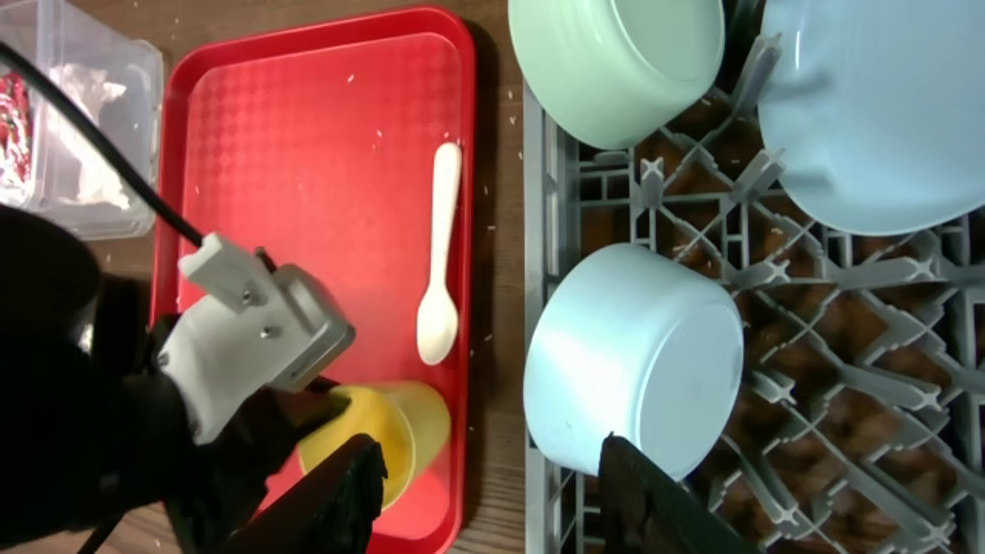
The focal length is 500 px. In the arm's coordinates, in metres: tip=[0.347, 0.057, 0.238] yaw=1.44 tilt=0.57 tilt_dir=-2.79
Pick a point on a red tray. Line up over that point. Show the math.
Red tray: at (313, 110)
Spot straight below the gripper: (568, 379)
Error right in the picture: about -0.226 m
Error up in the picture: about 0.190 m
Picture right, in the arm's axes = (cos(yaw), sin(yaw)) = (cos(1.44), sin(1.44)) = (0.130, 0.991)
Picture up, in the arm's axes = (-sin(yaw), cos(yaw)) = (-0.991, 0.130)
Move = error right * picture right + error up * picture up = -0.226 * (0.130, 0.991) + 0.190 * (-0.991, 0.130) = (-0.218, -0.199) m
New position = tip + move = (0.347, 0.057) + (-0.218, -0.199) = (0.129, -0.142) m
Length of the move = sqrt((-0.218)^2 + (-0.199)^2) = 0.295 m
Lined up before moving (within 0.02 m)? 0.295 >= 0.02, so no
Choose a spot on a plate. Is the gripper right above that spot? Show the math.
Plate: at (870, 106)
Spot straight below the gripper: (568, 379)
Error right in the picture: about 0.129 m
Error up in the picture: about 0.121 m
Picture right, in the arm's axes = (cos(yaw), sin(yaw)) = (cos(1.44), sin(1.44)) = (0.130, 0.991)
Picture up, in the arm's axes = (-sin(yaw), cos(yaw)) = (-0.991, 0.130)
Move = error right * picture right + error up * picture up = 0.129 * (0.130, 0.991) + 0.121 * (-0.991, 0.130) = (-0.103, 0.144) m
New position = tip + move = (0.347, 0.057) + (-0.103, 0.144) = (0.244, 0.201) m
Length of the move = sqrt((-0.103)^2 + 0.144^2) = 0.177 m
Lined up (within 0.02 m)? 0.177 >= 0.02, so no
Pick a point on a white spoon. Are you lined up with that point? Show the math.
White spoon: at (436, 313)
Spot straight below the gripper: (568, 379)
Error right in the picture: about -0.109 m
Error up in the picture: about 0.026 m
Picture right, in the arm's axes = (cos(yaw), sin(yaw)) = (cos(1.44), sin(1.44)) = (0.130, 0.991)
Picture up, in the arm's axes = (-sin(yaw), cos(yaw)) = (-0.991, 0.130)
Move = error right * picture right + error up * picture up = -0.109 * (0.130, 0.991) + 0.026 * (-0.991, 0.130) = (-0.040, -0.105) m
New position = tip + move = (0.347, 0.057) + (-0.040, -0.105) = (0.307, -0.048) m
Length of the move = sqrt((-0.040)^2 + (-0.105)^2) = 0.112 m
Lined up (within 0.02 m)? 0.112 >= 0.02, so no
